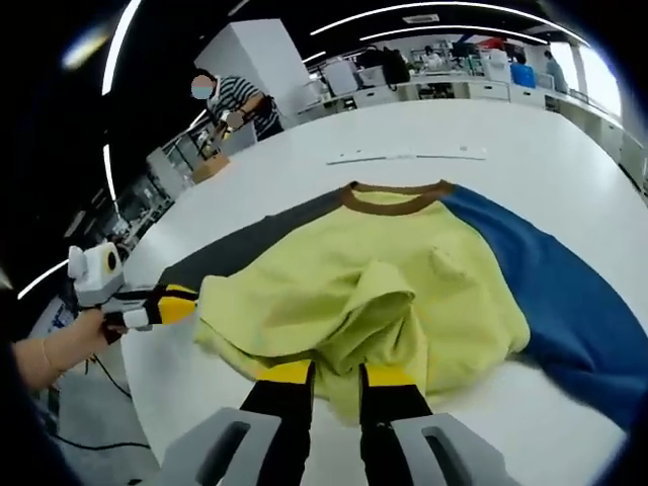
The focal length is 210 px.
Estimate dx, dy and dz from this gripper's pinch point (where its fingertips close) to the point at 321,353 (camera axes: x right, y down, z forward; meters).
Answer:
(-0.019, 0.004, 0.000)

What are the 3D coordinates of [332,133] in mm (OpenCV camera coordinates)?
(-1, -385, 563)

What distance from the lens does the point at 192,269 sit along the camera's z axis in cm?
32.6

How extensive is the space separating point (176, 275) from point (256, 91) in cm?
138.2

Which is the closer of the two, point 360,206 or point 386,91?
point 360,206

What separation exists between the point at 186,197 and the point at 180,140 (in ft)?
17.098

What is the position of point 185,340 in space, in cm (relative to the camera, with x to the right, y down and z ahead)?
(-18.5, 10.0, 21.0)

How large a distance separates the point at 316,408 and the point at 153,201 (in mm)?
6075

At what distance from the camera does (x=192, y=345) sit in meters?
0.199

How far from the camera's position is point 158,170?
12.318ft

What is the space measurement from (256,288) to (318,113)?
2.880m

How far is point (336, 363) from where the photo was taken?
0.122 m

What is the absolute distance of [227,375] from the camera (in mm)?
159

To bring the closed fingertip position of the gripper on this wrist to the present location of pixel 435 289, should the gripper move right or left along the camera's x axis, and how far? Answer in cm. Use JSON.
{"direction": "right", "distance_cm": 5.6}

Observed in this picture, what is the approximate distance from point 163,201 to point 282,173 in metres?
5.742

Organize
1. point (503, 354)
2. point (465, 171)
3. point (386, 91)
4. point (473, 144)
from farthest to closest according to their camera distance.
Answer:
point (386, 91) → point (473, 144) → point (465, 171) → point (503, 354)

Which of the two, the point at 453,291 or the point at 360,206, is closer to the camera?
the point at 453,291

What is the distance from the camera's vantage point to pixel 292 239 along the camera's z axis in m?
0.246

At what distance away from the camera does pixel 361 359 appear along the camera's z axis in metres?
0.119

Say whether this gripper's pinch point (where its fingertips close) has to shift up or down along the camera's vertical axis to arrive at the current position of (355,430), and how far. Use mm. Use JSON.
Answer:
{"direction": "down", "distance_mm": 46}

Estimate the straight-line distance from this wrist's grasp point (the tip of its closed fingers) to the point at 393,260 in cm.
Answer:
7.3

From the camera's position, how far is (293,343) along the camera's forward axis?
0.143 m

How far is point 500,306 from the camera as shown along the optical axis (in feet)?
0.335

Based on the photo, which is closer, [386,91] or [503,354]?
[503,354]

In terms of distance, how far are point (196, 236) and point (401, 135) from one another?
1.679 feet

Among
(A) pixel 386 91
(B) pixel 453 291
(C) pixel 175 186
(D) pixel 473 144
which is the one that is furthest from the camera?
(C) pixel 175 186

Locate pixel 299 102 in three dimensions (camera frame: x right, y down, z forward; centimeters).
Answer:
(-41.1, -193.5, 207.4)
